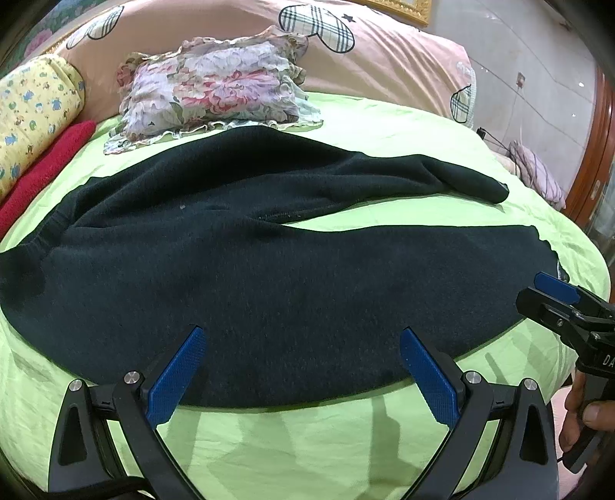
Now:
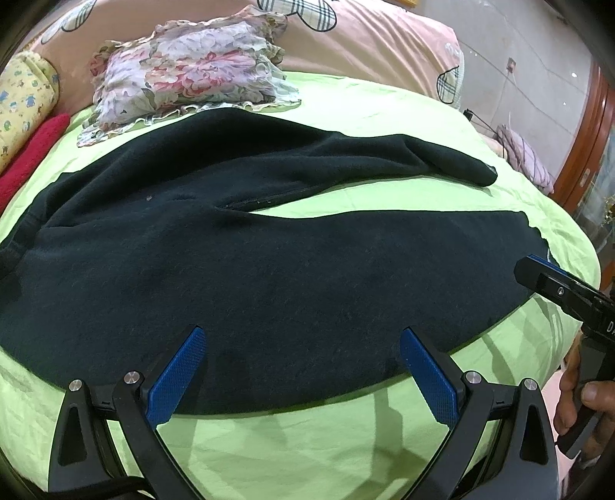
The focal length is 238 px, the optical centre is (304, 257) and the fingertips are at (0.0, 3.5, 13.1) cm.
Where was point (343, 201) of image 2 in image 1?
[366, 216]
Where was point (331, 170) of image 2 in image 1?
[353, 188]
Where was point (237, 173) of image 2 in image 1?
[265, 189]
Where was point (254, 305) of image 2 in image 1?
[284, 311]
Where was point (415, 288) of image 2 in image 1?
[432, 297]
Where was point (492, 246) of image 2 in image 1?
[503, 258]
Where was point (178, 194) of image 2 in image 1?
[211, 205]
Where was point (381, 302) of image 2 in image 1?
[402, 310]
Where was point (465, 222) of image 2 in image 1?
[478, 236]
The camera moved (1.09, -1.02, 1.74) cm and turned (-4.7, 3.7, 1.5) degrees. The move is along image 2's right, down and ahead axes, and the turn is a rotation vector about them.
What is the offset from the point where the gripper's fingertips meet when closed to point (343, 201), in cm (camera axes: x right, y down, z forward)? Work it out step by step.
Same point in image 1: (366, 216)
Lens distortion: small
With the camera's turn undone = (366, 216) rotated by (4.7, -3.7, -1.5) degrees = (349, 195)
Shift in x = 349 - 343 = 6 px, too small to triangulate
Depth ~ 23.5 cm
Right of the camera ~ 3.9 cm
Down from the camera ~ -5.7 cm
From the fingertips = (right, down, depth) - fingertips = (3.9, -5.7, 23.5) - (0.0, 3.5, 13.1) = (3.9, -9.2, 10.4) cm
Between the fingers? no
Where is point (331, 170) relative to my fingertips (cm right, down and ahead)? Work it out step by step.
Same point in image 1: (353, 188)
Lens distortion: small
With the camera's turn undone = (353, 188) rotated by (4.7, -3.7, -1.5) degrees = (336, 166)
Shift in x = 336 - 331 = 5 px, too small to triangulate
Depth ~ 24.1 cm
Right of the camera ~ 2.9 cm
Down from the camera ~ -9.4 cm
From the fingertips = (right, down, depth) - fingertips = (2.9, -9.4, 24.1) - (0.0, 3.5, 13.1) = (2.9, -12.9, 11.0) cm
Between the fingers? no
